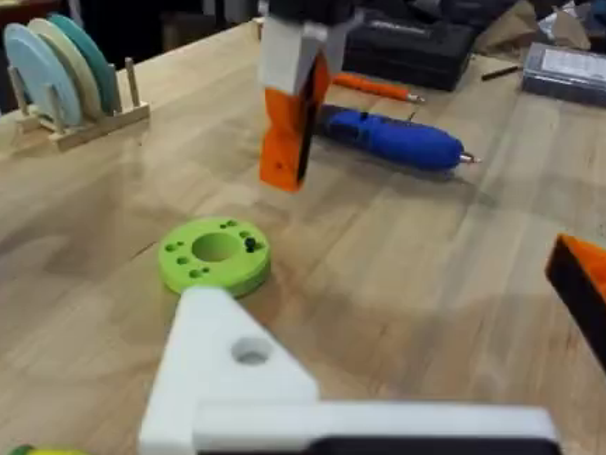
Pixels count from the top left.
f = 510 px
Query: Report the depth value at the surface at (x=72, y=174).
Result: 20.9 in
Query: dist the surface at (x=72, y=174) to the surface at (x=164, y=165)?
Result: 3.6 in
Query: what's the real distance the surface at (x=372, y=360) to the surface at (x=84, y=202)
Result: 12.3 in
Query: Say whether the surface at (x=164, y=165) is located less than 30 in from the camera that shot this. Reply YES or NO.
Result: YES
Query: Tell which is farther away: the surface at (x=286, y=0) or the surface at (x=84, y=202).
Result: the surface at (x=84, y=202)
